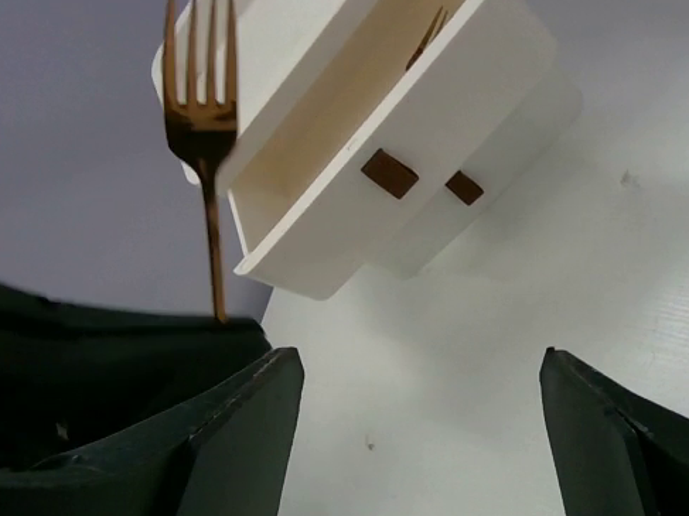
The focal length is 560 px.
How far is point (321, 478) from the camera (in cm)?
60.8
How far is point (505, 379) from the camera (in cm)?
49.1
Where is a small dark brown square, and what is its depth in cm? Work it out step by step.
Pixel: (386, 171)
Edge pixels: (369, 158), (409, 188)
Size in pixels = √((409 − 369)² + (188 − 158)²) = 50 px
Real size ≈ 3.4 cm
Depth = focal length × real size / size in pixels = 560 × 3.4 / 50 = 38.1 cm
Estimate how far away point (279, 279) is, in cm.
41.3
